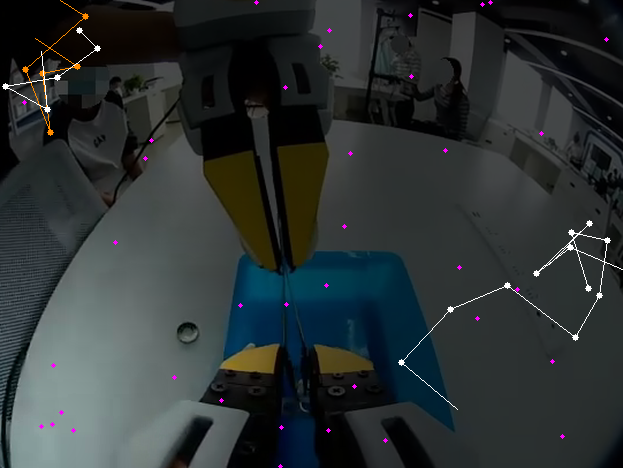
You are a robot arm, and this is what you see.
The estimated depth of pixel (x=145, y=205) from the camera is 11.6 inches.
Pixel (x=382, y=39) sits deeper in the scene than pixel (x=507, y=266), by 43.3 inches.
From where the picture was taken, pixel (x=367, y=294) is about 7.8 inches away.
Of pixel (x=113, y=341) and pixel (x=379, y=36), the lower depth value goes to pixel (x=113, y=341).
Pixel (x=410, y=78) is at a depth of 62.8 inches.
